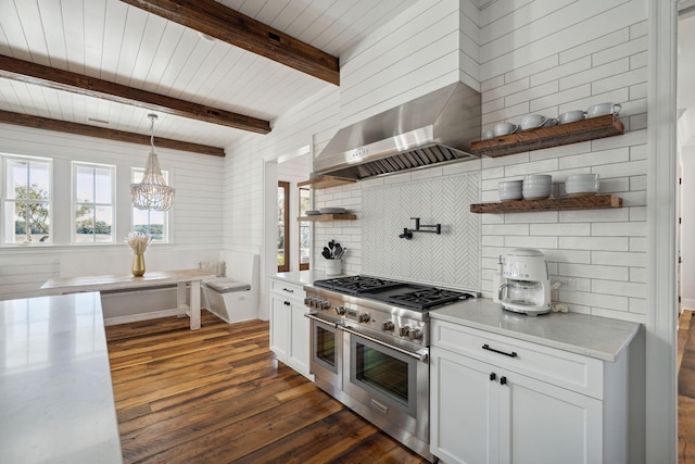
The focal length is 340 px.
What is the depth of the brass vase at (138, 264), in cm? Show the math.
Edges: (138, 253), (138, 277)
Real size ≈ 30.3 cm
Apparent size = 277 − 253 = 24 px
Distance from the camera = focal length × real size ÷ apparent size = 340 × 30.3 ÷ 24 = 429.2 cm
